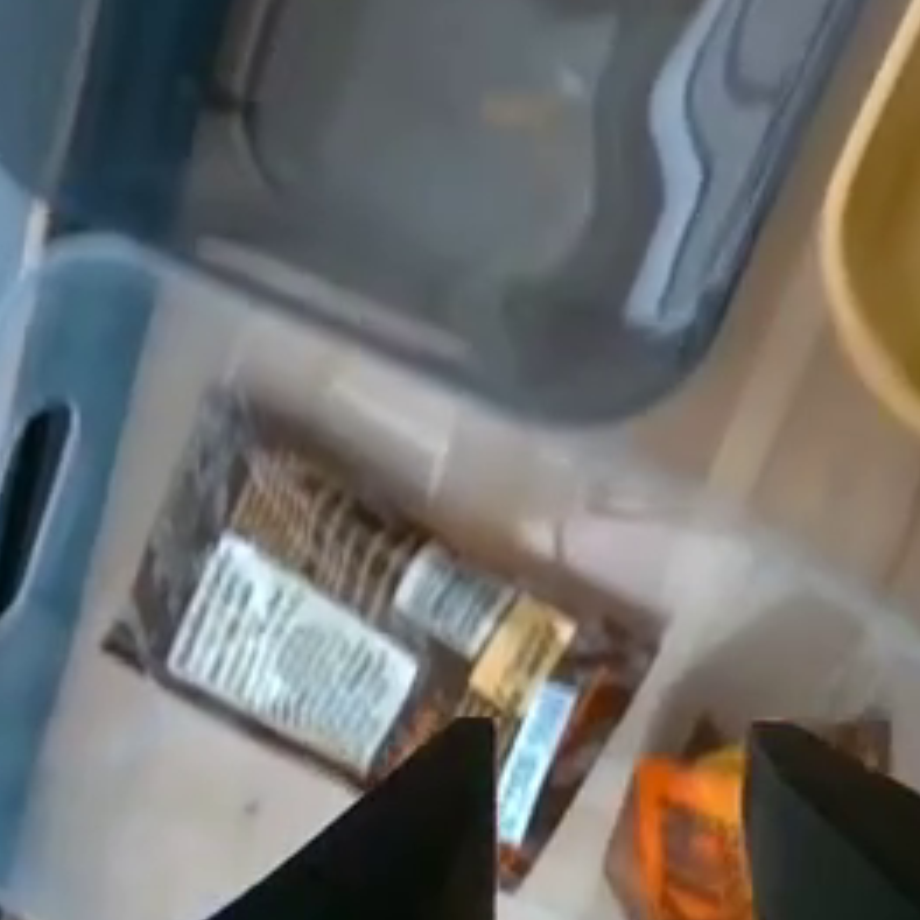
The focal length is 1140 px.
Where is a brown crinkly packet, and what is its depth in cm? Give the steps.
Pixel: (320, 620)
Edges: (159, 523), (591, 760)
Size in the image = sqrt((591 - 159)^2 + (760 - 523)^2) = 493 px
Physical size: about 12.9 cm
Distance from the camera = focal length * physical size / size in the image = 1140 * 12.9 / 493 = 29.8 cm
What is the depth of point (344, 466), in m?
0.281
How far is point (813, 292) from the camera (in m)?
0.251
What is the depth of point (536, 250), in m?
0.259
